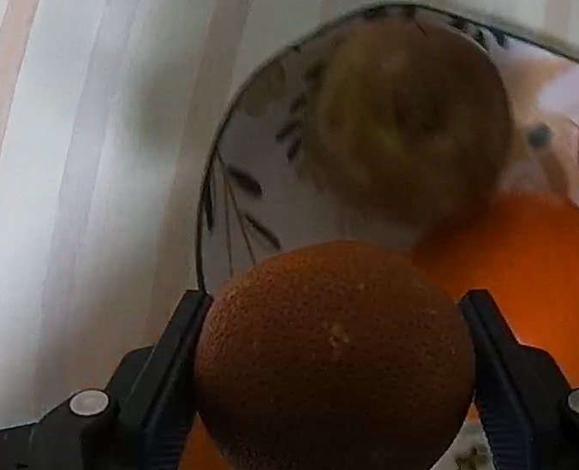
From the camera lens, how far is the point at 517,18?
0.204 m

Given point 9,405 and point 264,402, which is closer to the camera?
point 264,402

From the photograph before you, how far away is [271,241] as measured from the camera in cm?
18.9

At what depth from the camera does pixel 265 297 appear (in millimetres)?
88

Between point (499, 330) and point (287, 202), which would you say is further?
point (287, 202)

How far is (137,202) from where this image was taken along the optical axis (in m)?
0.189

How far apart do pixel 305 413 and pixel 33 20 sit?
17.2cm

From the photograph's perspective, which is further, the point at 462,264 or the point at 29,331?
the point at 29,331

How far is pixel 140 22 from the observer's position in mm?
179

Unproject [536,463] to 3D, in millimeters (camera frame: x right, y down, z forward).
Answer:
(35, 35, 66)

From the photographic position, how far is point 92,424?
0.246 feet

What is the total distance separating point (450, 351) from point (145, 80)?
14.7 centimetres

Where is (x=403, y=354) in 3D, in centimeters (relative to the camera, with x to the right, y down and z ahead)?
(1.8, 2.0, 8.2)

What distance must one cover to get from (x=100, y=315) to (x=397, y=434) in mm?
144

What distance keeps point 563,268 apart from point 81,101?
0.177 meters

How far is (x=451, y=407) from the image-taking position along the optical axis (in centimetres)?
8.5

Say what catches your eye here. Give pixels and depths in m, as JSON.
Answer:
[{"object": "striped cloth", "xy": [4, 113], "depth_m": 0.175}, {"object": "orange", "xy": [334, 372], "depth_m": 0.081}, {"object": "crowded plate", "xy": [236, 164], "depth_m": 0.171}]

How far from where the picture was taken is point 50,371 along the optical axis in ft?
0.635
